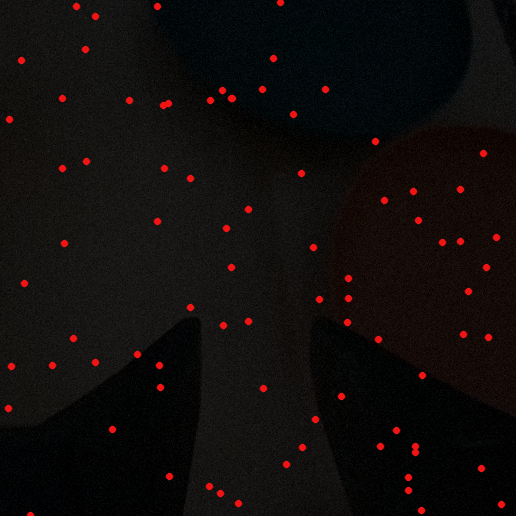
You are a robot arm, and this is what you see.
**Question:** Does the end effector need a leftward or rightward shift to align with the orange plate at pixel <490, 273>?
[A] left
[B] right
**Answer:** B

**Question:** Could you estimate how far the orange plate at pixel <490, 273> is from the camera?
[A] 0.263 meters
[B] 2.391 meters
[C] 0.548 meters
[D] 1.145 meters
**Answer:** A

